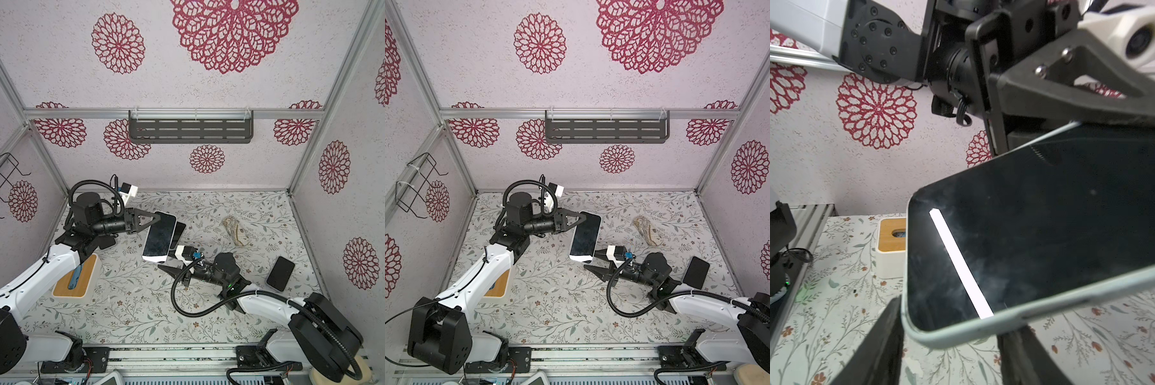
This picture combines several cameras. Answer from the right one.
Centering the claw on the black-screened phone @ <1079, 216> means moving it 0.05 m right and 0.04 m up.
